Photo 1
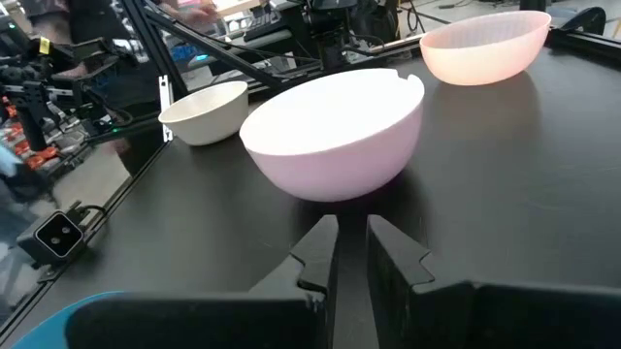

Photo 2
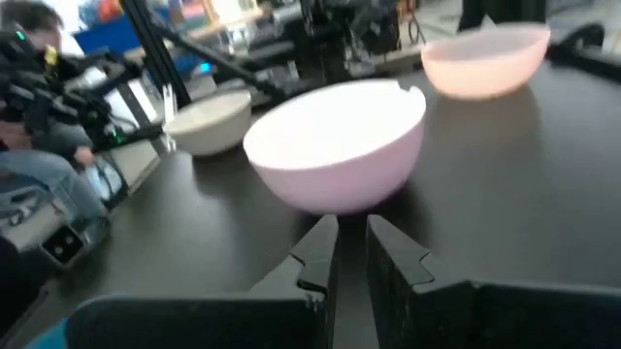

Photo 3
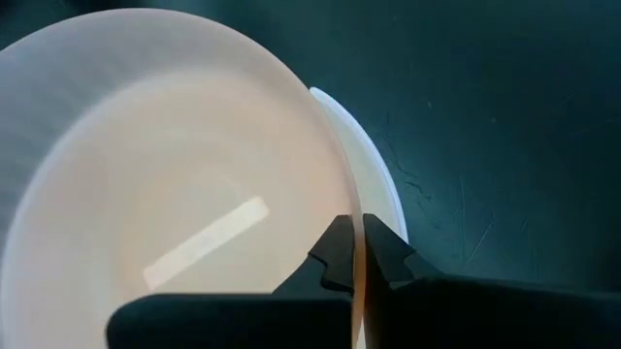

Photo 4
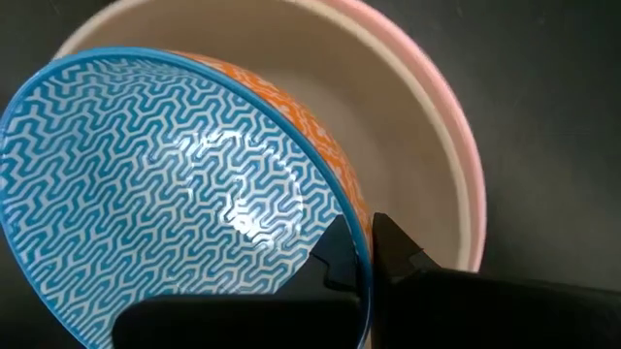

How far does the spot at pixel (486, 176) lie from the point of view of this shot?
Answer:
About 8 in.
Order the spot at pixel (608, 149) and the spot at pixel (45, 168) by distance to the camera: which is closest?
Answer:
The spot at pixel (45, 168).
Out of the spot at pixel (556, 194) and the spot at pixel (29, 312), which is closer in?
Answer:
The spot at pixel (556, 194).
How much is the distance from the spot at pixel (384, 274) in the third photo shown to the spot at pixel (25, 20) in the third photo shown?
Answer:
About 19 in.
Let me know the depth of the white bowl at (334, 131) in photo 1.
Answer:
About 16 in.
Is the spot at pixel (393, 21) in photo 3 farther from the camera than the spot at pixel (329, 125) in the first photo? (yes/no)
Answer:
No.
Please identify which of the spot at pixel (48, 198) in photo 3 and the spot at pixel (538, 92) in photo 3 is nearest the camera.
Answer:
The spot at pixel (48, 198) in photo 3.
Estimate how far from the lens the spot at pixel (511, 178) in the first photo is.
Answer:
About 12 in.
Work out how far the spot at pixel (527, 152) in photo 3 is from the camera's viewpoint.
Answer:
About 9 in.
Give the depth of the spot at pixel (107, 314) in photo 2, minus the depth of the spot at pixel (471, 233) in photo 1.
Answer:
-9 in.
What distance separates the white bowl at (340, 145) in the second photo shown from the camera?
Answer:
About 16 in.
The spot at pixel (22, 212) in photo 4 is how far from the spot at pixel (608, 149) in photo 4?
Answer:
About 12 in.
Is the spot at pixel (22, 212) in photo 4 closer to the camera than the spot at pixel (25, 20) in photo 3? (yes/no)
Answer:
Yes.
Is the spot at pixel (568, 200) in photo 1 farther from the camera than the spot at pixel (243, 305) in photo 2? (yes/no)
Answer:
Yes.
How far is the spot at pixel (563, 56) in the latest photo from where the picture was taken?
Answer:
About 7 in.
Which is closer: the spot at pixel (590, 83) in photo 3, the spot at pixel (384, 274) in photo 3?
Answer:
The spot at pixel (384, 274) in photo 3.
